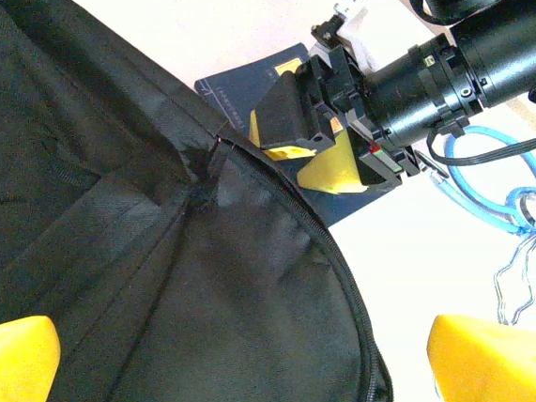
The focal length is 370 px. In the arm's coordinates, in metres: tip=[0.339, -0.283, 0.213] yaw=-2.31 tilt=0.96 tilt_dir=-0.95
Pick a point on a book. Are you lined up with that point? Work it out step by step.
Book: at (240, 93)
Spot straight below the gripper: (173, 359)
Gap right in the image ≈ 0.052 m
Gap up in the image ≈ 0.247 m
Image right, in the arm's axes = (cos(yaw), sin(yaw)) = (cos(-2.31), sin(-2.31)) = (-0.674, -0.739)
Image up, in the arm's axes = (-sin(yaw), cos(yaw)) = (0.739, -0.674)
Move = gap right × image right + gap up × image up = 0.052 × (-0.674, -0.739) + 0.247 × (0.739, -0.674) = (0.147, -0.205) m
New position = tip + move = (0.339, -0.283) + (0.147, -0.205) = (0.486, -0.488) m
Distance to move = √(0.147² + (-0.205)²) = 0.252 m
Lined up (within 0.02 m)? 0.252 ≥ 0.02, so no
